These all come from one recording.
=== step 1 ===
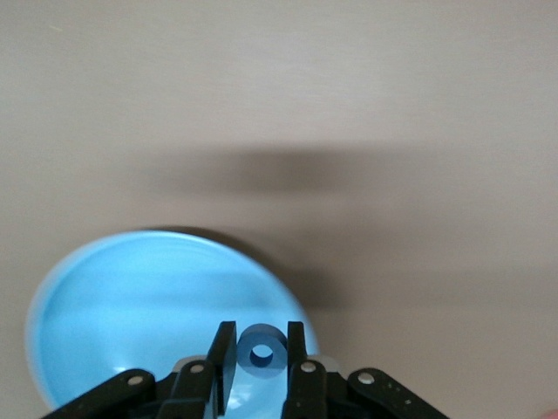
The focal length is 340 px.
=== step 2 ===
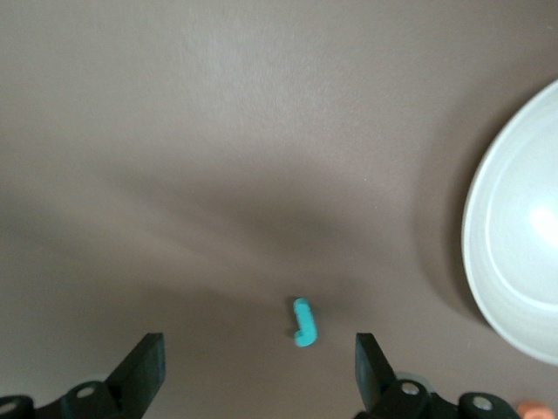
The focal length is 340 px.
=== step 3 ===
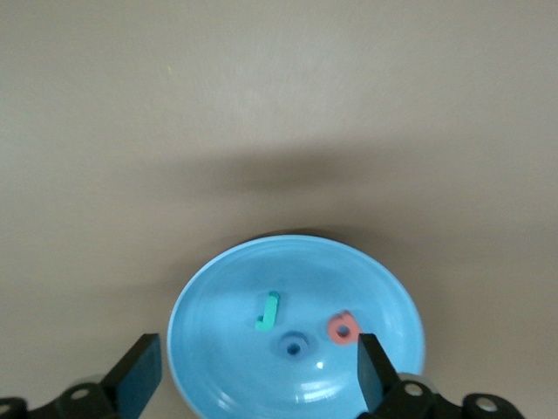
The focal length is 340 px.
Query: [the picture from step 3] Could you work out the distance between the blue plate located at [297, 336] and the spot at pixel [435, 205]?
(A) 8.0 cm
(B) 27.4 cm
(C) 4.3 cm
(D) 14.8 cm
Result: (D)
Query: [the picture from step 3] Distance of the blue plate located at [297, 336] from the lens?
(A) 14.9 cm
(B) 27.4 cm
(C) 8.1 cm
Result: (B)
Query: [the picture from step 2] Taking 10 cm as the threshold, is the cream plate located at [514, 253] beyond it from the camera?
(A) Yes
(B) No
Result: (A)
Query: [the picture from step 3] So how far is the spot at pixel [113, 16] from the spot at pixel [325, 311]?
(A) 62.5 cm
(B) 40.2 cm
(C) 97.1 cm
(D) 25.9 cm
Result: (D)
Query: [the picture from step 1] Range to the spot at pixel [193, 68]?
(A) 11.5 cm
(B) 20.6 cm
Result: (B)
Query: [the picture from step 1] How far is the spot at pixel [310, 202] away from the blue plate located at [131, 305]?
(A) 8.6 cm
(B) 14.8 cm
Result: (B)
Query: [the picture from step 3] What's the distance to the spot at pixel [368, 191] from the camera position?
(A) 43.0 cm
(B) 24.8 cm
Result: (B)
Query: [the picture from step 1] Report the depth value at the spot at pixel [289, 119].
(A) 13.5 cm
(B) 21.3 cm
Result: (B)
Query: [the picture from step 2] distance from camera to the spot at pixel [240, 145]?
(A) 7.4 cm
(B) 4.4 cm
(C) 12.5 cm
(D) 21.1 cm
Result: (D)
